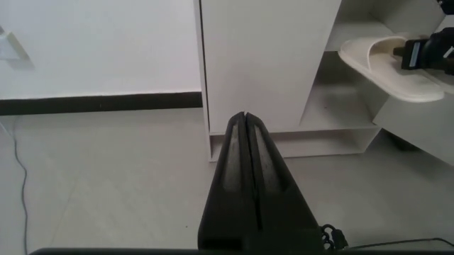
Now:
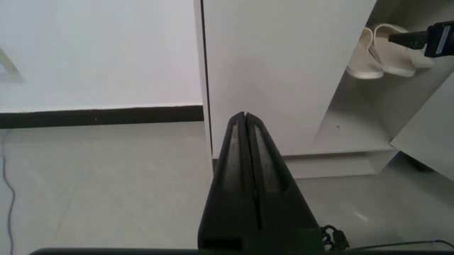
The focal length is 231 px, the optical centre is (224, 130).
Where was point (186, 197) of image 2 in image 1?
[186, 173]
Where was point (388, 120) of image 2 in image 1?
[370, 101]
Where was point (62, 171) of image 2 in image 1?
[69, 152]
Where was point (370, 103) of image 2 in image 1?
[355, 87]
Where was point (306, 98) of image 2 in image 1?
[292, 74]
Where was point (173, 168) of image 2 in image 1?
[173, 148]
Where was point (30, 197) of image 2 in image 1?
[41, 175]
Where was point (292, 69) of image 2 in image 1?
[279, 47]
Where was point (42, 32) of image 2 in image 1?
[53, 21]
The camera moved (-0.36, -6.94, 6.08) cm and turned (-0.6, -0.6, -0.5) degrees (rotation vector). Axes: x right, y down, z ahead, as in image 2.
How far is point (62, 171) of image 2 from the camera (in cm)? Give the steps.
Same point in image 1: (69, 152)
Lens distortion: small
Corrected for the turn = (69, 152) rotated by (0.6, 0.6, 0.5) degrees = (72, 148)
Disparity in y = 148 - 171 = -23 px
Pixels from centre = 148 - 130 = 18 px
Depth = (focal length * move down - pixels from centre * move ahead) / disparity = (231 * (-6.94) - 18 * 6.08) / (-23) = (-1603.14 - 109.44) / (-23) = -1712.58 / (-23) = 74.5 cm
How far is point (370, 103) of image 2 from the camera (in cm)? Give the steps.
Same point in image 1: (355, 87)
Lens distortion: small
Corrected for the turn = (355, 87) rotated by (0.6, 0.6, 0.5) degrees = (359, 85)
Disparity in y = 85 - 103 = -18 px
Pixels from centre = 85 - 130 = -45 px
Depth = (focal length * move down - pixels from centre * move ahead) / disparity = (231 * (-6.94) - (-45) * 6.08) / (-18) = (-1603.14 - (-273.6)) / (-18) = -1329.54 / (-18) = 73.9 cm
